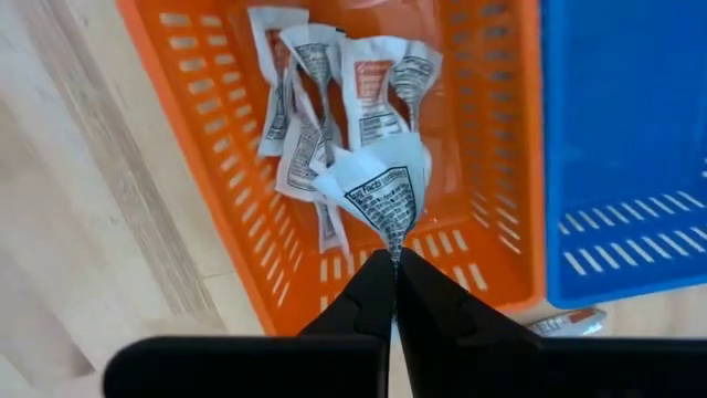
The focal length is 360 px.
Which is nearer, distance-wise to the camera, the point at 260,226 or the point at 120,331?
the point at 260,226

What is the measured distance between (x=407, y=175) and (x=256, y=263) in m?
0.072

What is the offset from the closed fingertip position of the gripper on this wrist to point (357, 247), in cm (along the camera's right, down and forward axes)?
(-0.8, 0.5, 7.7)

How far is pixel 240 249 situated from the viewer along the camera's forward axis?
129 millimetres

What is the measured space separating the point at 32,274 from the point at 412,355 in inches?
8.54

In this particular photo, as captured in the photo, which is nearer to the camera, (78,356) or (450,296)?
(450,296)

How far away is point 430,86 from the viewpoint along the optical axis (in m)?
0.154

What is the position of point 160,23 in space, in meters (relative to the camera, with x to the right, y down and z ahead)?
(-0.056, -0.051, 0.103)

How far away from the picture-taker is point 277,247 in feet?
0.525

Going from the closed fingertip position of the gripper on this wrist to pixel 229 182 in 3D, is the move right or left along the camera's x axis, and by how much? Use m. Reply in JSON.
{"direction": "left", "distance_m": 0.055}

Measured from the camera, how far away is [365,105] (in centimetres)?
14.9

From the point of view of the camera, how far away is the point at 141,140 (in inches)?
6.47

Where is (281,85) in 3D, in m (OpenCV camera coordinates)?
(-0.029, -0.047, 0.146)

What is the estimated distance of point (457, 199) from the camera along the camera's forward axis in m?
0.180

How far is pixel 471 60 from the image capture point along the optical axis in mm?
137

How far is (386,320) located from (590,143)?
0.160m

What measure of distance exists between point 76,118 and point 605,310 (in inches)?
11.97

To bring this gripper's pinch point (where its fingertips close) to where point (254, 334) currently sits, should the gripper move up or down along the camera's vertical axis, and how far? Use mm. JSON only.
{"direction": "down", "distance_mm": 62}

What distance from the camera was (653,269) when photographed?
145mm

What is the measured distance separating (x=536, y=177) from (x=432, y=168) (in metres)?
0.059

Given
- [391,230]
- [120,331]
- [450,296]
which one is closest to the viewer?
[450,296]

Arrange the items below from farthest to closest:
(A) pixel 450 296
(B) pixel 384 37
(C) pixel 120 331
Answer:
1. (C) pixel 120 331
2. (B) pixel 384 37
3. (A) pixel 450 296

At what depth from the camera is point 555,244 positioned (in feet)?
0.436

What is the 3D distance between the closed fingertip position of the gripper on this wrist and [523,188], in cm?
5.7

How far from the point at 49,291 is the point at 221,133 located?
0.518 ft

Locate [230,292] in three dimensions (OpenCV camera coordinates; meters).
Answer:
(-0.069, 0.052, 0.202)

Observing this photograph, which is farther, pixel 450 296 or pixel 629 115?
pixel 629 115
